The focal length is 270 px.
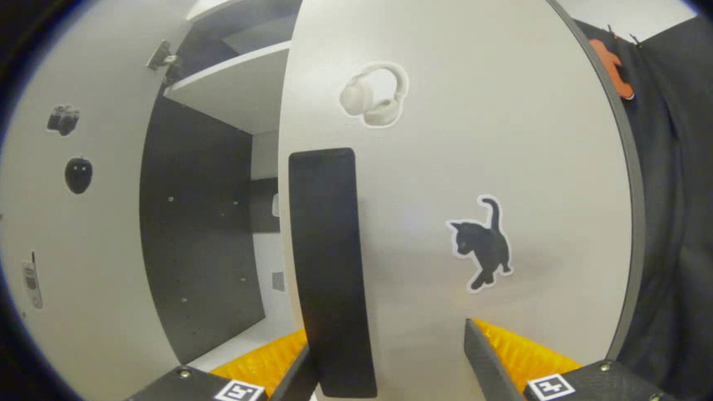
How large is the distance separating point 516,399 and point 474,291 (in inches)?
3.43

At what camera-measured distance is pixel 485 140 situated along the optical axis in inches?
5.66

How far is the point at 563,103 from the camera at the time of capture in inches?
5.33

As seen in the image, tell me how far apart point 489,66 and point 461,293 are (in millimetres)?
176

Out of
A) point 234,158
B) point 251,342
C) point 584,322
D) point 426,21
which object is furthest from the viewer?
point 234,158

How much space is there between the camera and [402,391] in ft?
0.44

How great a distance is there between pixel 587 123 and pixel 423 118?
12.8 cm

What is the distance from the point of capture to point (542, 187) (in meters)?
0.14

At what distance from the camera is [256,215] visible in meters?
0.48

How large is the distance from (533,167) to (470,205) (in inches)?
2.05

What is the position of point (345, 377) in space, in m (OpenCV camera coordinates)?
(-0.010, 0.109, 0.114)

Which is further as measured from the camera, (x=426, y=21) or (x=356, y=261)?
(x=426, y=21)

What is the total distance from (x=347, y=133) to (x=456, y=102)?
0.238 feet

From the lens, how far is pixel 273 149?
19.22 inches

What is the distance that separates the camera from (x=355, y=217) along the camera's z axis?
120 millimetres

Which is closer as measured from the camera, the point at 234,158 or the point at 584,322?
the point at 584,322

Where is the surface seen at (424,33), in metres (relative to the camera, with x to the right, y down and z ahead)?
(0.045, -0.146, 0.158)

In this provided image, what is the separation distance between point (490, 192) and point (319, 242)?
102mm

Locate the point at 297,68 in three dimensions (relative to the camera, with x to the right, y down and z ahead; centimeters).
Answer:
(-4.7, -11.0, 17.0)

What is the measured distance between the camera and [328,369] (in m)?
0.12

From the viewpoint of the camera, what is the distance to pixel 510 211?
5.41 inches

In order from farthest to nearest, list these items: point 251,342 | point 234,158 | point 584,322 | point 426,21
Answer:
point 234,158 → point 251,342 → point 426,21 → point 584,322

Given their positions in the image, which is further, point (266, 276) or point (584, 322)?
point (266, 276)
